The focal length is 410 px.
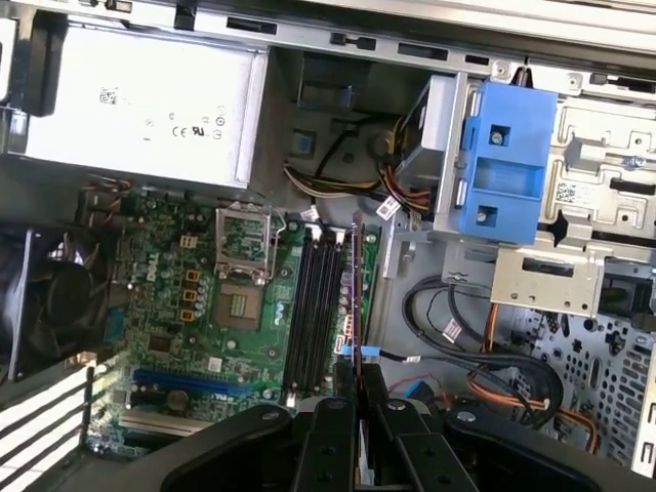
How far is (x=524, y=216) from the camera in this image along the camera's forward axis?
213 millimetres

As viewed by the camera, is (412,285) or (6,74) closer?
(6,74)

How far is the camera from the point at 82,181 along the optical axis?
0.297 m

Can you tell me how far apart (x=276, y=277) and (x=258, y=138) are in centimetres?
16.4

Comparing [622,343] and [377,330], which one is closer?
[622,343]

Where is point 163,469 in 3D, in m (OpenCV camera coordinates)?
(-0.034, 0.045, 0.082)

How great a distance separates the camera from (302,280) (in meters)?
0.365

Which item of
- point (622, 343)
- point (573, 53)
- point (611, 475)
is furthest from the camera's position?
point (622, 343)

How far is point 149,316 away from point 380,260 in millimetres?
221

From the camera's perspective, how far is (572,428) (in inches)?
11.30

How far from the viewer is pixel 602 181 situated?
0.221 m

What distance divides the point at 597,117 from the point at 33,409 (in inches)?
16.86

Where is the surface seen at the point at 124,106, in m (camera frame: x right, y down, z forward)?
(-0.115, -0.081, 0.226)

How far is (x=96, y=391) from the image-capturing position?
37.8 cm

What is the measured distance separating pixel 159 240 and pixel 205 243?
4.3cm

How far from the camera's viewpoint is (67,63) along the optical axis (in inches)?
8.85

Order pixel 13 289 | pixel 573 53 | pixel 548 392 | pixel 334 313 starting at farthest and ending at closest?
pixel 334 313 → pixel 548 392 → pixel 13 289 → pixel 573 53

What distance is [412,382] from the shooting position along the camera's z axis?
377 millimetres

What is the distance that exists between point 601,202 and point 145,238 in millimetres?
352

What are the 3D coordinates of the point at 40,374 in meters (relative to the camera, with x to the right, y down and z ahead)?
(-0.217, 0.094, 0.301)

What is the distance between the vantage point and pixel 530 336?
36.7 cm

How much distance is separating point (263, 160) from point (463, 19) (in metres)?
0.137

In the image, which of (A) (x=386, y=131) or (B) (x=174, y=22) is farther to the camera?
(A) (x=386, y=131)
